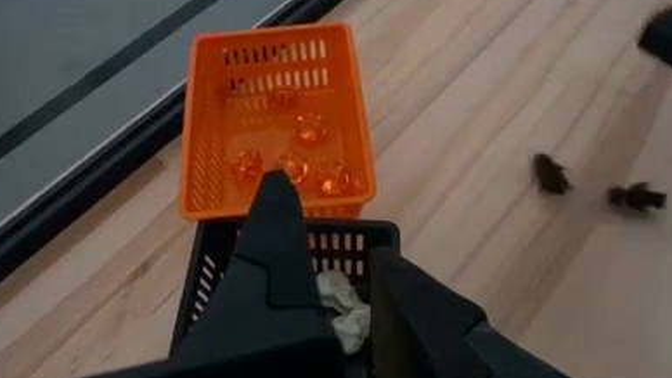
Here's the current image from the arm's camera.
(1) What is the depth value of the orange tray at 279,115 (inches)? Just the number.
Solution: 16.9
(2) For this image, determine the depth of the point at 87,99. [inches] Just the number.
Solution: 64.4
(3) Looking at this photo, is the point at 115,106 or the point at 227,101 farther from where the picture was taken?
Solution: point at 115,106
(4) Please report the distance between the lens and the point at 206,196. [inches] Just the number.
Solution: 14.1
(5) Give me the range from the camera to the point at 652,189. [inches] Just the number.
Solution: 14.9
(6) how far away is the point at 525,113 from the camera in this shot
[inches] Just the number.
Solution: 16.6
